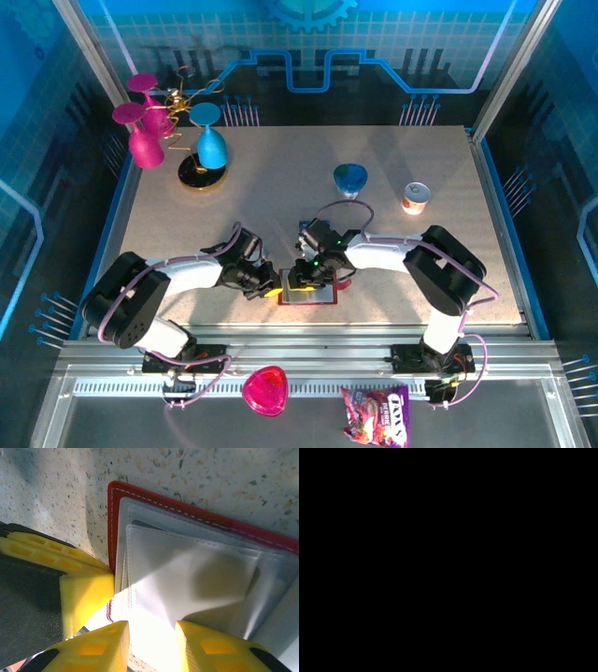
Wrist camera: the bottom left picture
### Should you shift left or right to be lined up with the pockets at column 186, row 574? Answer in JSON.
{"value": "right"}

